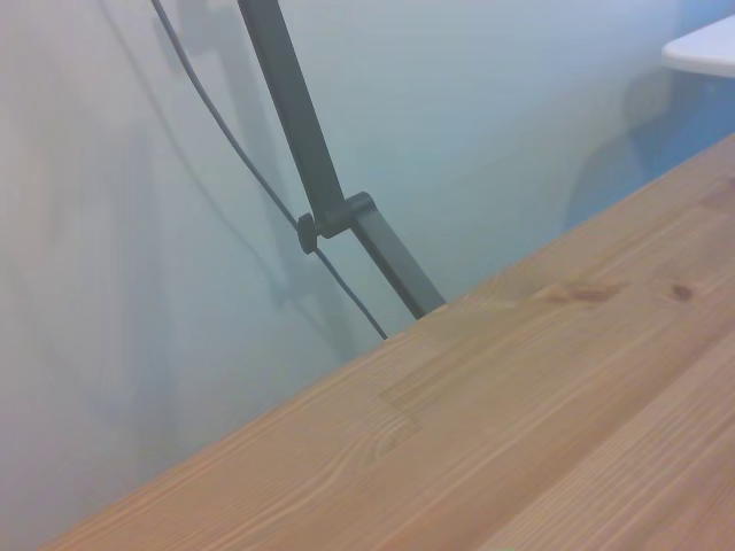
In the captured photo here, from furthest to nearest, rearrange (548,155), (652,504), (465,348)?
(548,155) > (465,348) > (652,504)

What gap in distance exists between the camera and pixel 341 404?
0.461 metres

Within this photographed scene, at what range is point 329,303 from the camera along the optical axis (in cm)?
85.3

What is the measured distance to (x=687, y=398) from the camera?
422 mm

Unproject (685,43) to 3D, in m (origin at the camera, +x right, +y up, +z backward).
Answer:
(0.446, 0.331, -0.994)

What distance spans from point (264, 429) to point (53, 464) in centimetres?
37.0

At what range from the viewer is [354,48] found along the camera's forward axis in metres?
0.742

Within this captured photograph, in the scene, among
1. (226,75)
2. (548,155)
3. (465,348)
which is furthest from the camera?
(548,155)

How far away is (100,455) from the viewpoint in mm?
740

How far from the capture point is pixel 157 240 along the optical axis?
68.8 cm

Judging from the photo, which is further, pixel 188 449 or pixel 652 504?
pixel 188 449

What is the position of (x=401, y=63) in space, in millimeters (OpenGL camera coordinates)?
(40, 240, -785)

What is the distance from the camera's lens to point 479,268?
100.3 cm

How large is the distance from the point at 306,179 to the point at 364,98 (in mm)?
218

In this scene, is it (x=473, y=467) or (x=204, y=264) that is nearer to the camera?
(x=473, y=467)

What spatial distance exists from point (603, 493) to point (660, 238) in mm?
276

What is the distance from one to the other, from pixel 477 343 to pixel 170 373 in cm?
38.9

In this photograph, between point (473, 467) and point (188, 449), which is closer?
point (473, 467)

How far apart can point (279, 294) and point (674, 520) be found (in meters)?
0.524

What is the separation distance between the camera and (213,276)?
29.13 inches

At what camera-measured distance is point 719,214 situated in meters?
0.596

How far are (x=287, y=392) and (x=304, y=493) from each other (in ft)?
1.526

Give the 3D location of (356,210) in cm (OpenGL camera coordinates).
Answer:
(-0.8, 6.1, -62.5)
